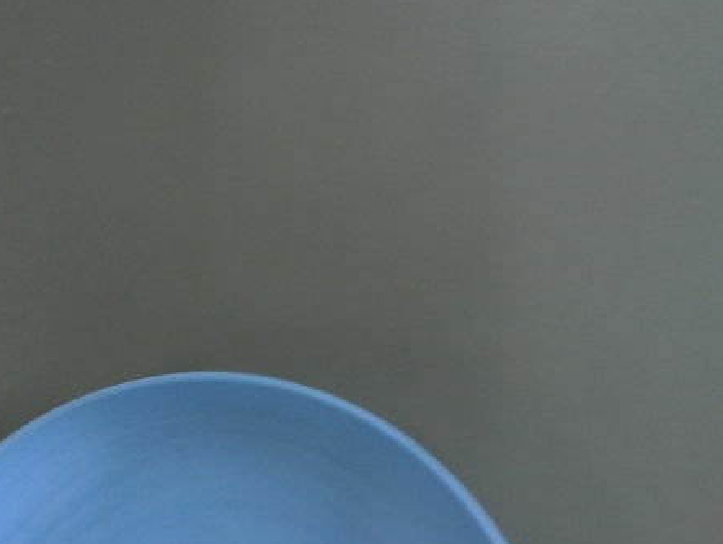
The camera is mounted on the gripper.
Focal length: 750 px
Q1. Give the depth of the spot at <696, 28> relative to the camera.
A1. Approx. 27.9 centimeters

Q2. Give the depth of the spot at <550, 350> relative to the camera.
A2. Approx. 26.8 centimeters

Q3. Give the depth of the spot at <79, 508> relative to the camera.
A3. Approx. 25.9 centimeters

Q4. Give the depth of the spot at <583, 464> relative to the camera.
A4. Approx. 26.3 centimeters

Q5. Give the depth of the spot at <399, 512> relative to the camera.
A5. Approx. 25.2 centimeters

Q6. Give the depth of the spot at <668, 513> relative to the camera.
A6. Approx. 26.0 centimeters

